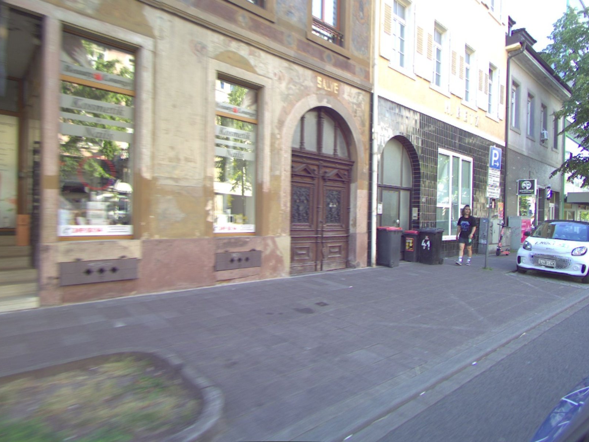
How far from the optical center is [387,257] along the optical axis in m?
10.0

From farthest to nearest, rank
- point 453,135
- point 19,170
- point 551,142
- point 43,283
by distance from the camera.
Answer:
point 551,142 > point 453,135 > point 19,170 > point 43,283

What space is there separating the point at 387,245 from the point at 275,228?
12.4ft

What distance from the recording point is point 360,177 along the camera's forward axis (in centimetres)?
952

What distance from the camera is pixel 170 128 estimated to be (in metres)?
5.97

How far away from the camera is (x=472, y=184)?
14291 mm

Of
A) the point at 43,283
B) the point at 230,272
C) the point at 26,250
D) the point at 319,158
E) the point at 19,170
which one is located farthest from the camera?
the point at 19,170

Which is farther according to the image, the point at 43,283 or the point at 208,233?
the point at 208,233

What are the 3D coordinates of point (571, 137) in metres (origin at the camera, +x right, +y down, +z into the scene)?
(17.92, -5.23, 24.37)

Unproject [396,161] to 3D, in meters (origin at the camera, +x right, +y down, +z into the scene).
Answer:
(3.06, -1.71, 11.10)

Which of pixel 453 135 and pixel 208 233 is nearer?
pixel 208 233

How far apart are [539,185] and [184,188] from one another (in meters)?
17.1

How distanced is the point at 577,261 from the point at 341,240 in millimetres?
6051

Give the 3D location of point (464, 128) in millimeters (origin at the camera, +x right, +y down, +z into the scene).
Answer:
(6198, -3249, 13536)

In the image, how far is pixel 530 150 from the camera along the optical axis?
1855 cm

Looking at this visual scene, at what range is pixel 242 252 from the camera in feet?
22.9

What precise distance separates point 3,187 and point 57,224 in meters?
3.16

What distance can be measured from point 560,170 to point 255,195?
1812cm

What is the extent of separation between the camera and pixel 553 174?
61.9ft

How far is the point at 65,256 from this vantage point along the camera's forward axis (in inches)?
195

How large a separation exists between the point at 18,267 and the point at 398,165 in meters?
9.58

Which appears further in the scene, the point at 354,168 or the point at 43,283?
the point at 354,168

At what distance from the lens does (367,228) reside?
977cm
